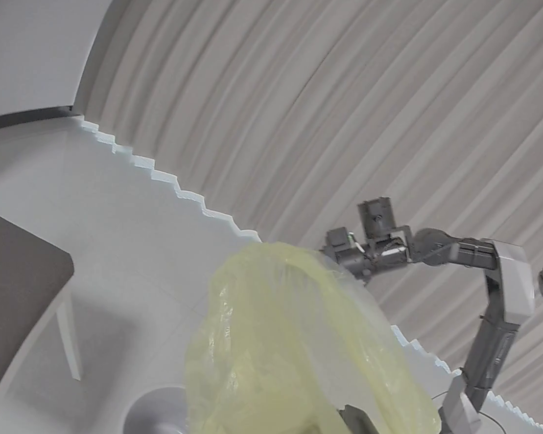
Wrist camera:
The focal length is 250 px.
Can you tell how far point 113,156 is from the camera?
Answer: approximately 1.62 m
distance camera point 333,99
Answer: approximately 1.27 m
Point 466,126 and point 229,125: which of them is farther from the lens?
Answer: point 229,125
